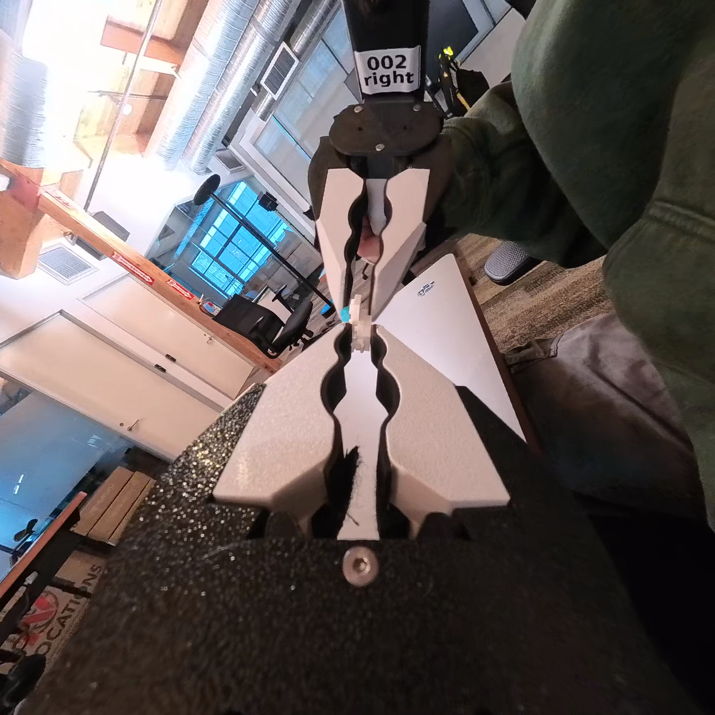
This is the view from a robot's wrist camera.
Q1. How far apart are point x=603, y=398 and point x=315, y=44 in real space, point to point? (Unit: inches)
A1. Best guess: 271.9 in.

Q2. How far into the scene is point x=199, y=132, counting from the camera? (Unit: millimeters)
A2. Depth: 4417 mm.

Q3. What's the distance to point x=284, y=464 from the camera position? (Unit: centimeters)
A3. About 7.0 cm from the camera.

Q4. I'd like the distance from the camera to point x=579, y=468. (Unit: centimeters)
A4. Roughly 30.8 cm.

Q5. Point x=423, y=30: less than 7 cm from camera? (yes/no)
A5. No.

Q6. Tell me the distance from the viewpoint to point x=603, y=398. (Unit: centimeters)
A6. Point x=603, y=398 sits about 28.6 cm away.

